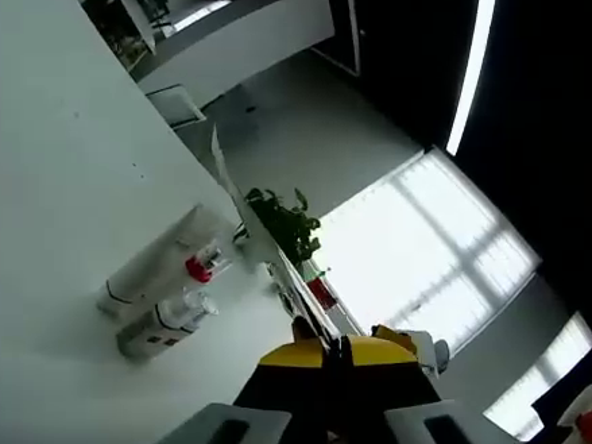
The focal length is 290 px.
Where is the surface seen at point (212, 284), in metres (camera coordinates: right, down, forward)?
(-0.206, 0.151, 0.666)

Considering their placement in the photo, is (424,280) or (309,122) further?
(309,122)

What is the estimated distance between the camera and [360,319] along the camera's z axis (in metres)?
2.400

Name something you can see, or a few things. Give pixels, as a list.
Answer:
- thin sachet (279,266)

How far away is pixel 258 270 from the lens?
1216mm

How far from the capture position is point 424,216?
2.588 m

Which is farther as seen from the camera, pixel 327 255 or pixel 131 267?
pixel 327 255

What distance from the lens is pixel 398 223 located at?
8.617ft

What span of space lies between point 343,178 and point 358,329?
4.916 feet

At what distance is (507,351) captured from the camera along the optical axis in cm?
184.3

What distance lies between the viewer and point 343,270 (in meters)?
2.599

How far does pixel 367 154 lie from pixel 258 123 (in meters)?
1.401

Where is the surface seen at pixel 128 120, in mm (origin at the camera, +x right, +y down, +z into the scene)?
(-488, -275, 676)

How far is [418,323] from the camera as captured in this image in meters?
2.248

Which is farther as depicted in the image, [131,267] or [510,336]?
[510,336]

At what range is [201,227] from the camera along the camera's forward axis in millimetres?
278

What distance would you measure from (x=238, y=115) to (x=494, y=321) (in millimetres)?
3717

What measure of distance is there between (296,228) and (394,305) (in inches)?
66.70
